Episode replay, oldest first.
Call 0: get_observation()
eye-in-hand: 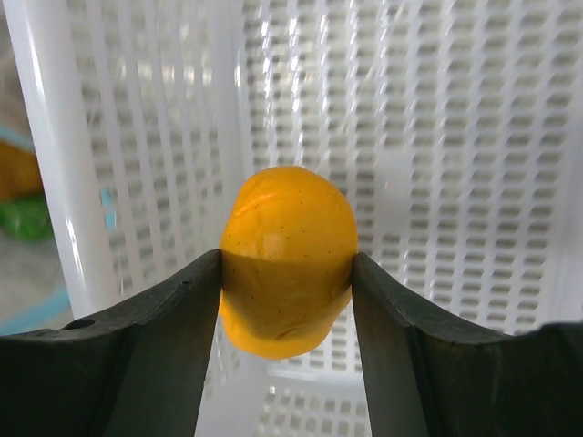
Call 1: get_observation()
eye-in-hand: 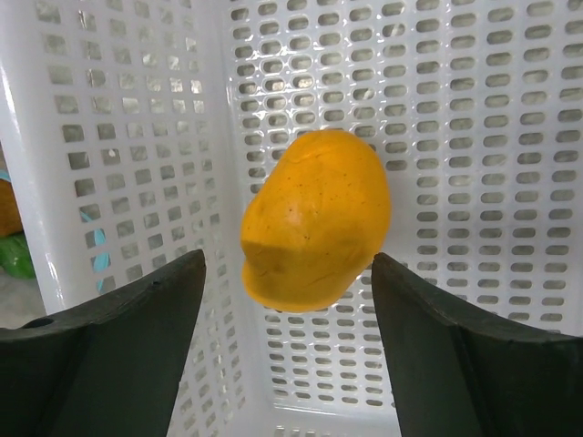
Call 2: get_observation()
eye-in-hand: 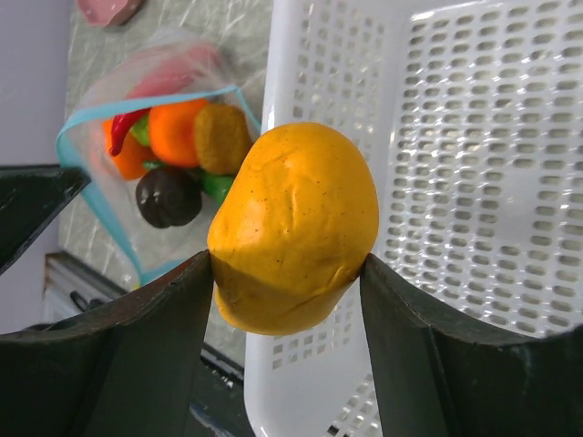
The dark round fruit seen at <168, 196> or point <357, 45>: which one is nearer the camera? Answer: point <357, 45>
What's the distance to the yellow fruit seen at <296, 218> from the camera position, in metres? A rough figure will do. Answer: 0.12 m
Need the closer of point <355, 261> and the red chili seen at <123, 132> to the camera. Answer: point <355, 261>
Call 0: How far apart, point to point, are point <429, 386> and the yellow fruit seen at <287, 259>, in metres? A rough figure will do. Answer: 0.08 m
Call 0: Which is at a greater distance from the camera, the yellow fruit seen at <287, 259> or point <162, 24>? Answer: point <162, 24>
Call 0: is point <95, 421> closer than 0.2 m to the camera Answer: yes
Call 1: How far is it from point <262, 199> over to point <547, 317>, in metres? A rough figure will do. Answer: 0.16 m
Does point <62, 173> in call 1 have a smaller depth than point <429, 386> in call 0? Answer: no
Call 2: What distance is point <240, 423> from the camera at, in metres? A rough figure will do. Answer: 0.39 m
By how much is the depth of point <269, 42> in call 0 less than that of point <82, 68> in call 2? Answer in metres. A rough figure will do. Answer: 0.38 m
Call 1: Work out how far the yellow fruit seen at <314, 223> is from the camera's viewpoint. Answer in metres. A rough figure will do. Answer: 0.15 m
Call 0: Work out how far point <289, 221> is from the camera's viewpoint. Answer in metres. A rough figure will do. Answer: 0.14 m
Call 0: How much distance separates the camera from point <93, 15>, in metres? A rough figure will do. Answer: 0.14 m
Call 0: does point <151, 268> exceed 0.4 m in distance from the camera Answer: no
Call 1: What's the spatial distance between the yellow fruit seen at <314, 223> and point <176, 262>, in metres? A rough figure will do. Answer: 0.06 m
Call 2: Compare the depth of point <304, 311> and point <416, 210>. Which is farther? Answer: point <416, 210>
